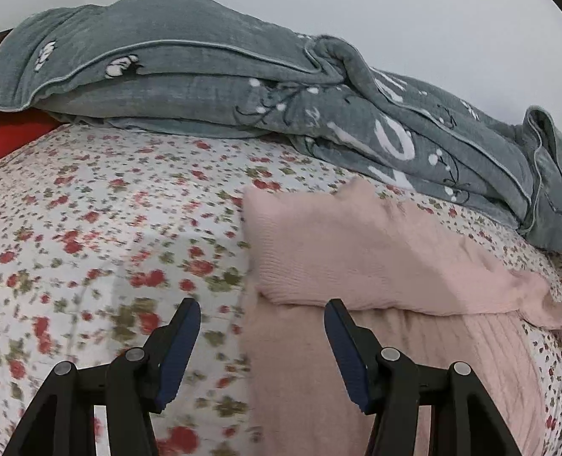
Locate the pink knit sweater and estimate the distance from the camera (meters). <372, 256>, 0.27 m
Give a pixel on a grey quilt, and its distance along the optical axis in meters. <223, 83>, 0.38 m
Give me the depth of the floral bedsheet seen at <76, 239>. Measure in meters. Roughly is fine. 0.21 m.
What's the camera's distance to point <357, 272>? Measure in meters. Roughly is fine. 0.23 m.
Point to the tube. I can't find the tube in this picture.
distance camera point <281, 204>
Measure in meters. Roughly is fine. 0.30 m.
